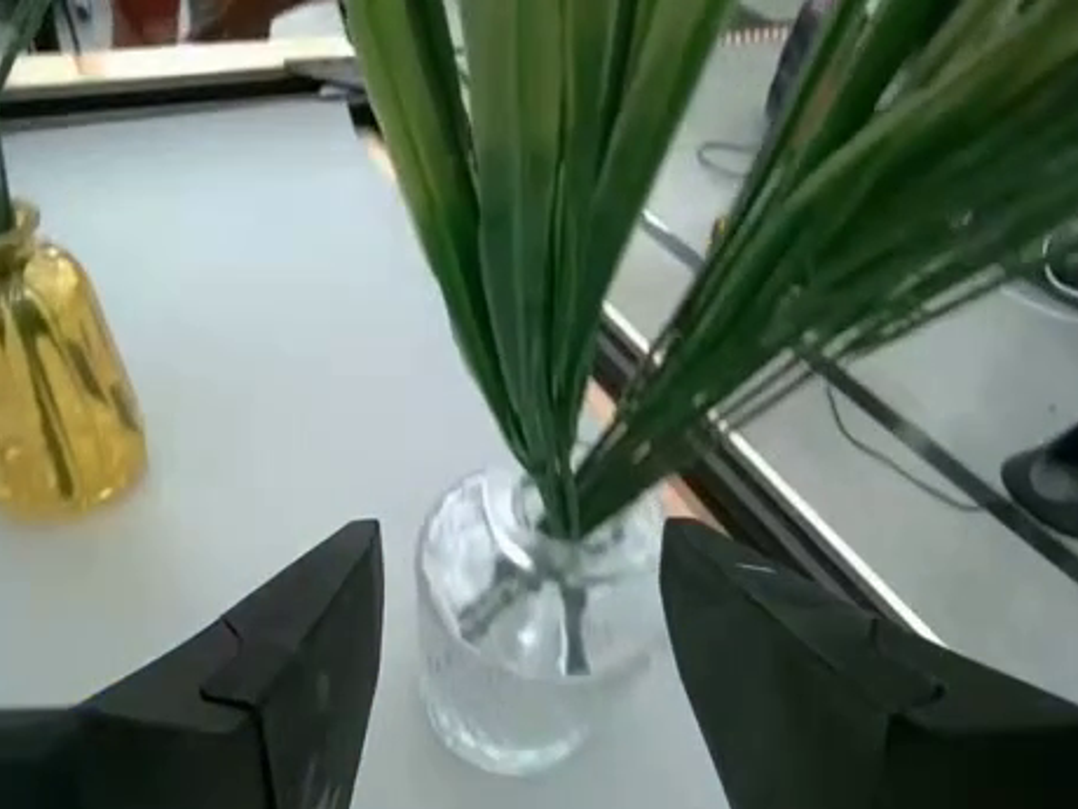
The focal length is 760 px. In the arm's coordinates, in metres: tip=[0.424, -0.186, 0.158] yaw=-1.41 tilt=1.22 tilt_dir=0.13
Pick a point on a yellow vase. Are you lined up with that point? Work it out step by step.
Yellow vase: pixel (3, 306)
Where the gripper would land if it went straight down: below the image
Gap right in the image ≈ -0.149 m
Gap up in the image ≈ 0.137 m
Image right, in the arm's axes = (cos(yaw), sin(yaw)) = (cos(-1.41), sin(-1.41)) = (0.160, -0.987)
Image up, in the arm's axes = (-sin(yaw), cos(yaw)) = (0.987, 0.160)
Move = gap right · image right + gap up · image up = -0.149 · (0.160, -0.987) + 0.137 · (0.987, 0.160) = (0.111, 0.169) m
New position = tip + move = (0.424, -0.186) + (0.111, 0.169) = (0.535, -0.017) m
Length of the move = √(0.111² + 0.169²) = 0.202 m
Lined up (within 0.02 m)? 0.202 ≥ 0.02, so no
